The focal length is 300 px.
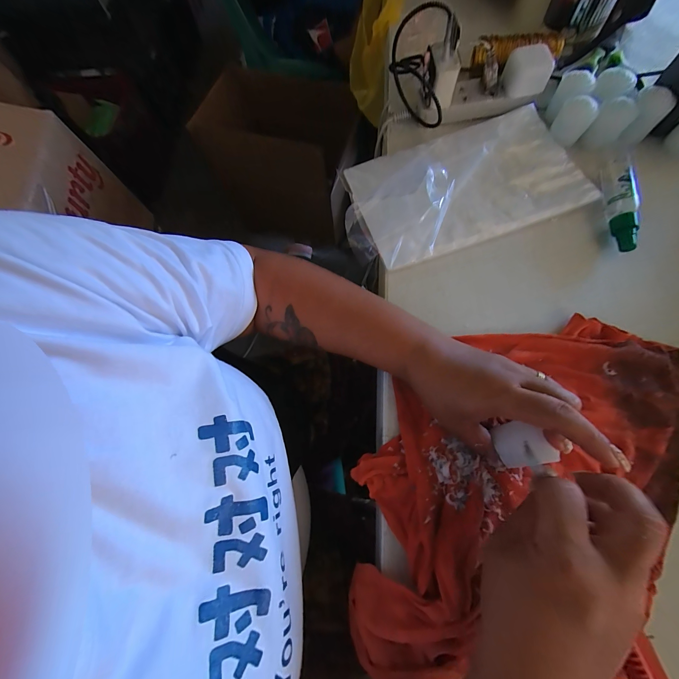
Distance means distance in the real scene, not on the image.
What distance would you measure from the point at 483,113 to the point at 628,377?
1.186 ft

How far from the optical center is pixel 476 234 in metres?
0.339

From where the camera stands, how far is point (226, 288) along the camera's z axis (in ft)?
0.845

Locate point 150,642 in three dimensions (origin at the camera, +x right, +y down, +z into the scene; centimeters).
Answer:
(-9.3, 14.9, 14.6)

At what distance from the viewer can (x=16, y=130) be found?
569 mm

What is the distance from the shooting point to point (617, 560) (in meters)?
0.150

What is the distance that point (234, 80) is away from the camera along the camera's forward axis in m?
0.888

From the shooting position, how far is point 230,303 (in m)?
0.267

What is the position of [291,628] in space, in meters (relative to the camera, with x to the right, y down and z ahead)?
(-0.032, 0.190, 0.195)

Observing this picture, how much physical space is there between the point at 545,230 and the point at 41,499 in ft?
1.542

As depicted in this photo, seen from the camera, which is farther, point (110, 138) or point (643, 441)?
point (110, 138)

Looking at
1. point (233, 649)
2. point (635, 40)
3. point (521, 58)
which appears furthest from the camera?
point (635, 40)

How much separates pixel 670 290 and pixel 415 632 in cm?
41.4

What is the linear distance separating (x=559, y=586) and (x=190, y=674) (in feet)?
0.633

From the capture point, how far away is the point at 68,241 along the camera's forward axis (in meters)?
0.172

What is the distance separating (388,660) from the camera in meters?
0.219

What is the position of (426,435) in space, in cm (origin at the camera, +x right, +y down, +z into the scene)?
(8.0, 8.8, 27.2)

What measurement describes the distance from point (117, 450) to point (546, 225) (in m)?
0.446

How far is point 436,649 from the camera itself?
0.212 meters

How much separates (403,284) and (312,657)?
441mm

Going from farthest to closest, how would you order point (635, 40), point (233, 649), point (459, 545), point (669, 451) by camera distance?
1. point (635, 40)
2. point (669, 451)
3. point (459, 545)
4. point (233, 649)

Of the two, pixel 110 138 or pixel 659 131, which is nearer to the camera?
pixel 659 131

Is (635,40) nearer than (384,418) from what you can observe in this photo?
No
